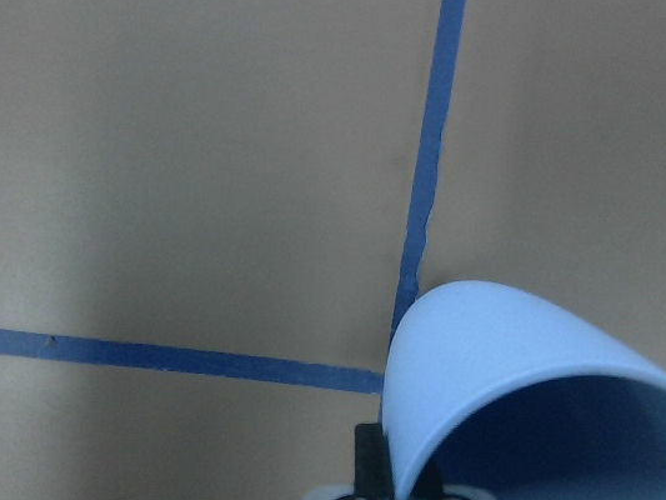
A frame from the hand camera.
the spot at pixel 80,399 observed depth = 9.2in.
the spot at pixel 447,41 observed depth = 9.2in.
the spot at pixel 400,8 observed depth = 9.2in.
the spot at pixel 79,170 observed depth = 8.9in.
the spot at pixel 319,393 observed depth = 9.5in.
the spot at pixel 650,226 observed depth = 9.7in.
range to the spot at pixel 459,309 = 7.8in.
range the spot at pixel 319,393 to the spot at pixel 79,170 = 5.1in.
